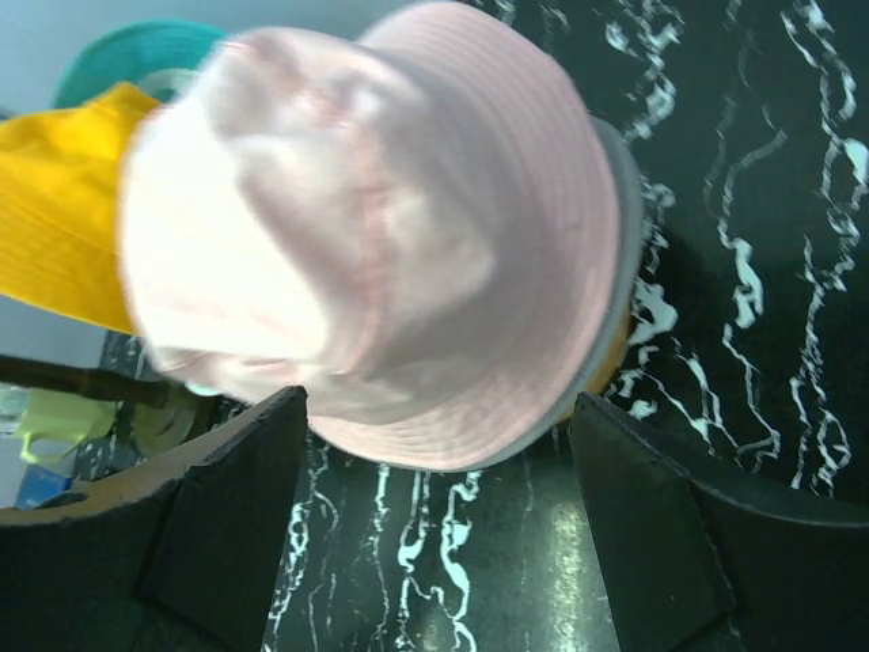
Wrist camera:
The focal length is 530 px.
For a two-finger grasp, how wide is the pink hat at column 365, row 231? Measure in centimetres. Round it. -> Something like 22 centimetres.
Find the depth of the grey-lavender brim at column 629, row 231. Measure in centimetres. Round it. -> Estimated at 26 centimetres.
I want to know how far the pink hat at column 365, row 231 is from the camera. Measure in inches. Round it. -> It's about 7 inches away.
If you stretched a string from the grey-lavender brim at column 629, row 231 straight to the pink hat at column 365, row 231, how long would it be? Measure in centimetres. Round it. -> Around 14 centimetres.
